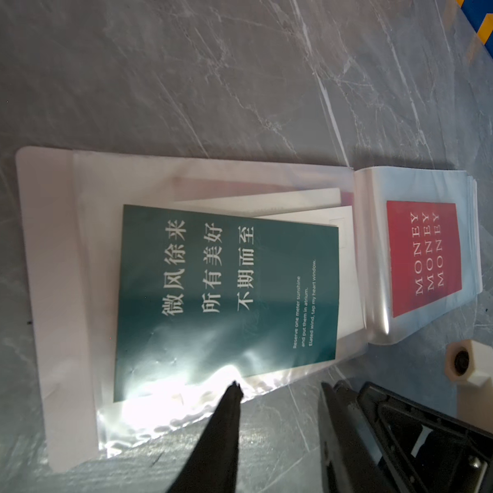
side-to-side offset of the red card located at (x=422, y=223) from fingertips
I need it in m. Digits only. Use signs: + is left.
-0.139

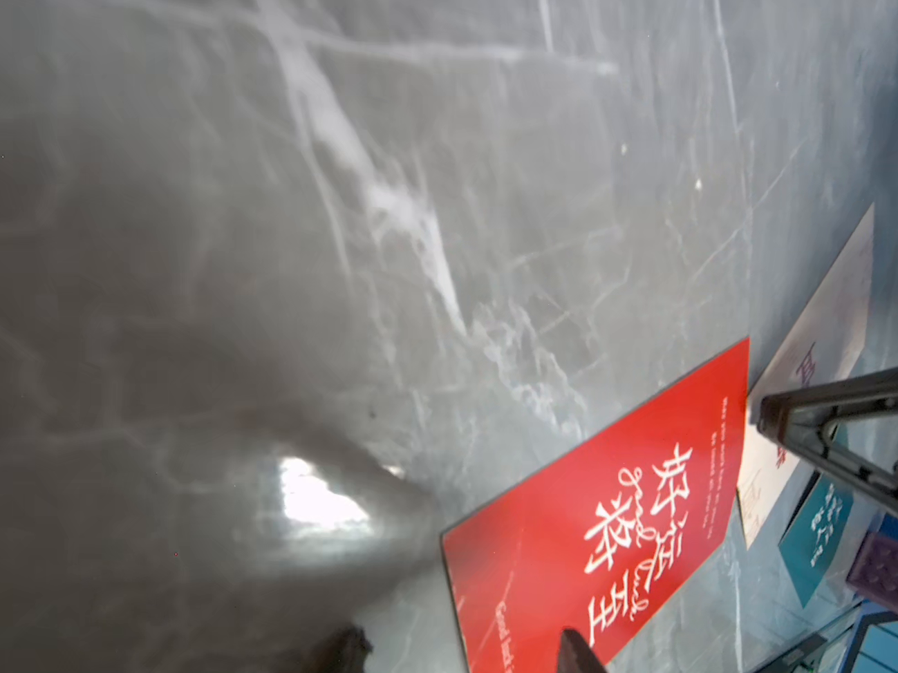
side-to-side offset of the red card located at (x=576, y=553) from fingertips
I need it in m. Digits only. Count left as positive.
-0.033

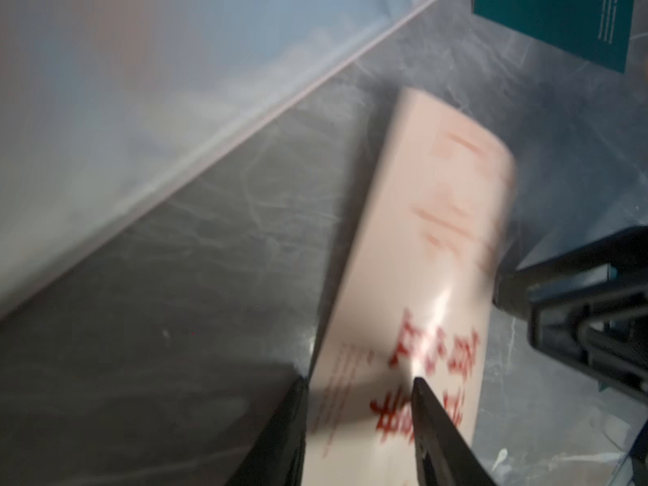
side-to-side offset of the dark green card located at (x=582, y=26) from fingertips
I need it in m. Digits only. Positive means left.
-0.125

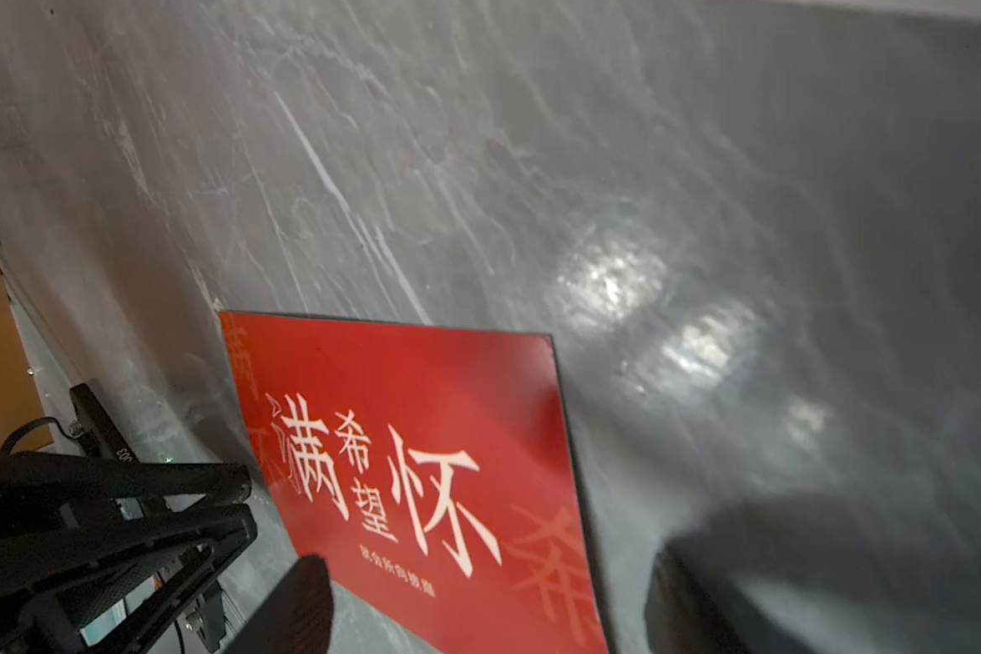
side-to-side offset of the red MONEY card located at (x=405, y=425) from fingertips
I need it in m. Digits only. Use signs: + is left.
0.021

